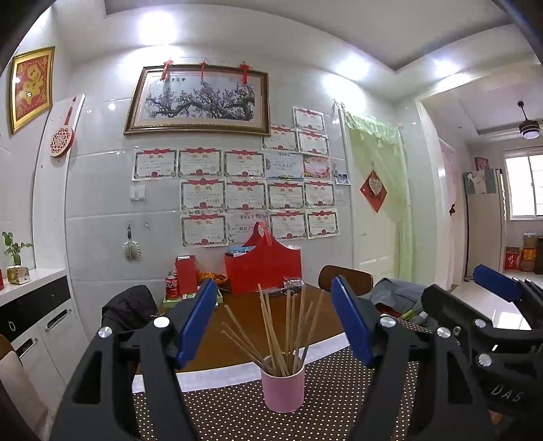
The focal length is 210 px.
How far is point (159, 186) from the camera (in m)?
1.051
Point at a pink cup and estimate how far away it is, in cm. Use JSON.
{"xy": [283, 392], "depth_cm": 27.9}
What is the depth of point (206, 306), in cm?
10.3
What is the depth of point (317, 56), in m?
1.359
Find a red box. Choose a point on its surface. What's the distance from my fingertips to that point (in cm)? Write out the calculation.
Where the fingertips would meet: pixel (272, 281), depth ~ 13.1 cm
Red box: pixel (270, 262), depth ~ 109.2 cm
Forward = object depth - fingertip depth = 109.2 - 13.1 = 96.1 cm
Right of the fingertips ~ -1.3 cm
Down from the fingertips ~ 15.3 cm
Distance = sqrt(forward**2 + right**2 + down**2) = sqrt(96.1**2 + (-1.3)**2 + 15.3**2) = 97.3 cm
